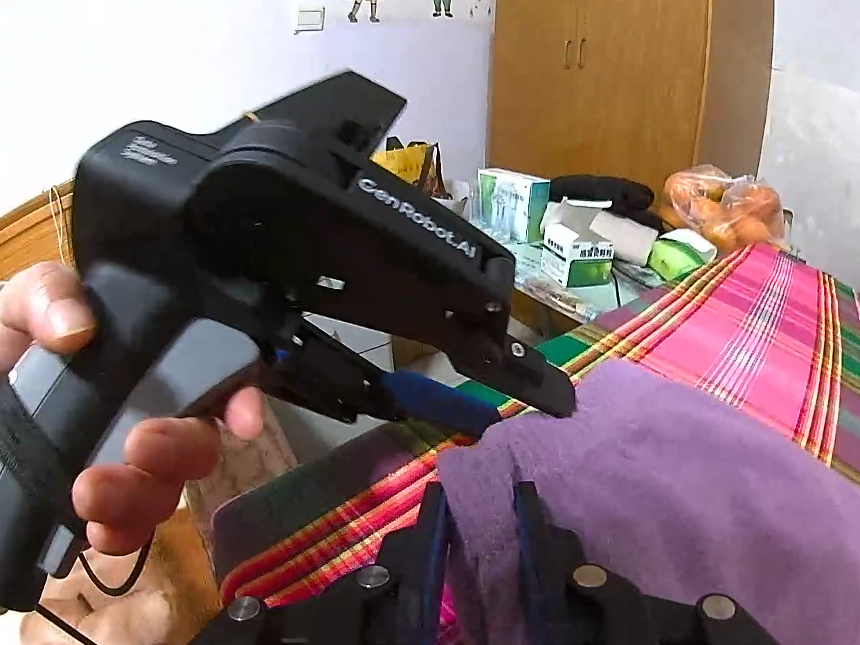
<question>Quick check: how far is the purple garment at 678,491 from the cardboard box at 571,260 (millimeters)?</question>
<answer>508 mm</answer>
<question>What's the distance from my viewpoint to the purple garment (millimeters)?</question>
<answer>145 mm</answer>
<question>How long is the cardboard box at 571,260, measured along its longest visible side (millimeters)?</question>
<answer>111 mm</answer>
